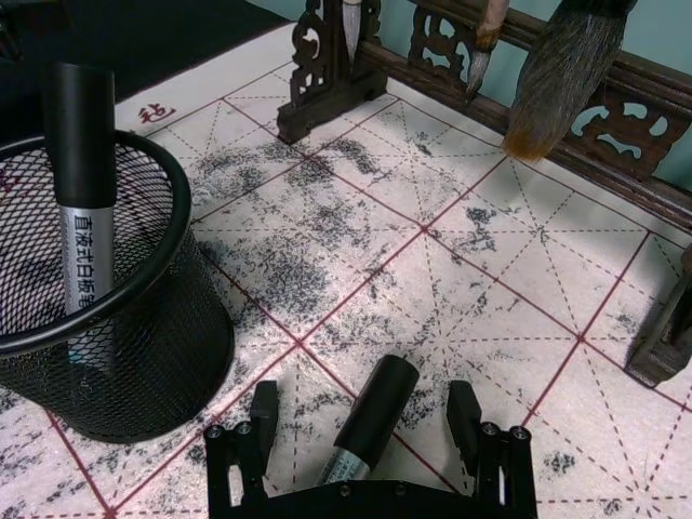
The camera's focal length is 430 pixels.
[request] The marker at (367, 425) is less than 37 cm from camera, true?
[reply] yes
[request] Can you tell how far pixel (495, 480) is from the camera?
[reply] approximately 12.1 cm
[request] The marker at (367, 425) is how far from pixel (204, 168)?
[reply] approximately 19.7 cm
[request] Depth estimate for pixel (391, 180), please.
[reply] approximately 27.8 cm
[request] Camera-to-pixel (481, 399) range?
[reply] approximately 19.2 cm
